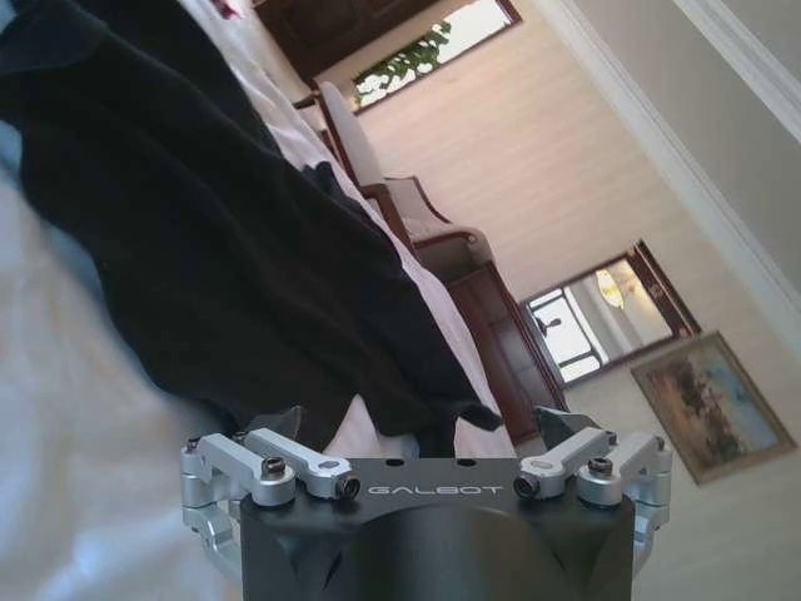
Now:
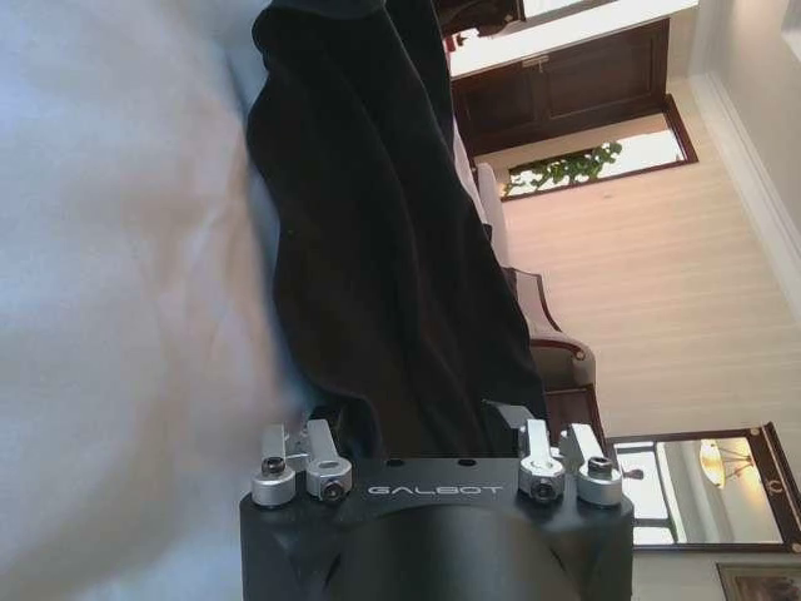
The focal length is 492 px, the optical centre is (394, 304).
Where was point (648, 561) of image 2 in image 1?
[580, 390]
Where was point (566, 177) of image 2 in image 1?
[410, 71]
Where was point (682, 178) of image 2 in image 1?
[513, 41]
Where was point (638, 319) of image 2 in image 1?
[514, 188]
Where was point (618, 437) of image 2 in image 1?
[530, 296]
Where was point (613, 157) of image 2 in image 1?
[446, 37]
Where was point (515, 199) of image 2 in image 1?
[369, 109]
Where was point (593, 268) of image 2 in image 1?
[461, 154]
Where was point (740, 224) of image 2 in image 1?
[573, 71]
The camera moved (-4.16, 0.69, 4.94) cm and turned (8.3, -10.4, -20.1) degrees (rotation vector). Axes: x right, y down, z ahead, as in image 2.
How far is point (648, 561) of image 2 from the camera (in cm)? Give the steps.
In image 1: (580, 390)
Lens distortion: small
Corrected for the turn = (580, 390) rotated by (-8.3, 10.4, 20.1) degrees = (640, 561)
Disparity in x = 640 - 648 = -8 px, too small to triangulate
Depth ≈ 287.5 cm
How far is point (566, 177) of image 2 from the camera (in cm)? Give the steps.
In image 1: (410, 71)
Lens distortion: small
Corrected for the turn = (410, 71) rotated by (-8.3, 10.4, 20.1) degrees = (562, 180)
Disparity in x = 562 - 566 = -4 px, too small to triangulate
Depth ≈ 485.7 cm
